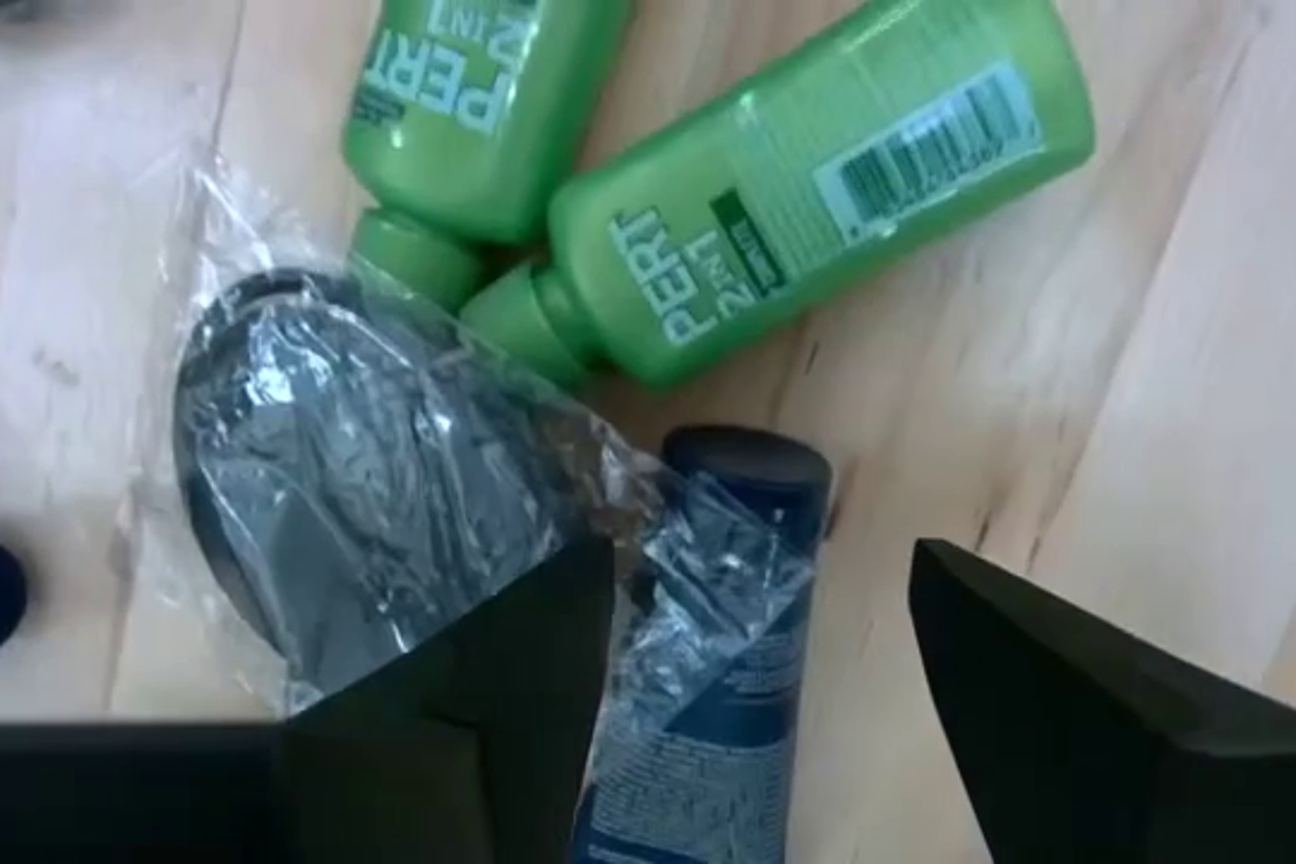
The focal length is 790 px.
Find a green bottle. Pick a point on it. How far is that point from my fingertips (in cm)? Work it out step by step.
Where the fingertips would meet: at (768, 575), depth ~ 10.9 cm
Green bottle: at (920, 116), depth ~ 11.2 cm
Ahead = object depth - fingertip depth = 11.2 - 10.9 = 0.3 cm
Right of the fingertips ~ 2.2 cm
Down from the fingertips ~ -6.5 cm
Total distance = sqrt(ahead**2 + right**2 + down**2) = sqrt(0.3**2 + 2.2**2 + (-6.5)**2) = 6.9 cm
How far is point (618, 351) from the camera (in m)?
0.127
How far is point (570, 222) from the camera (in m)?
0.125
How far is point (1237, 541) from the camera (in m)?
0.139
